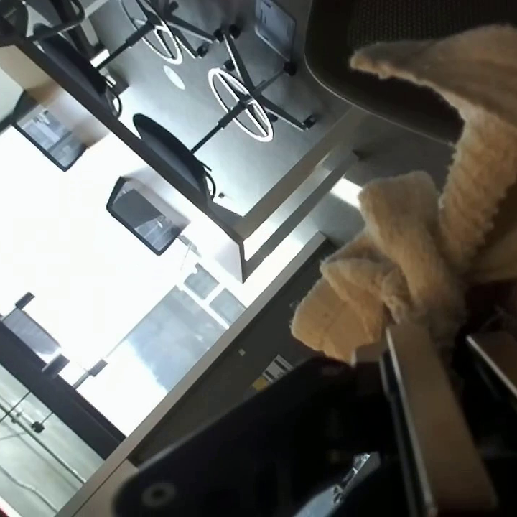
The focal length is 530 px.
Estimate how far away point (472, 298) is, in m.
0.144
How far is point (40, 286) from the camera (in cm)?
486.8
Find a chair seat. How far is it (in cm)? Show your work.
Position in the image: (184, 156)
Opposite edges: (135, 115), (207, 184)
Size in the image = sqrt((207 - 135)^2 + (184 - 115)^2) = 100 px
Real size: about 50.4 cm
Depth = focal length * real size / size in the image = 530 * 50.4 / 100 = 267.1 cm
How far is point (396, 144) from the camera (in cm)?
273.3
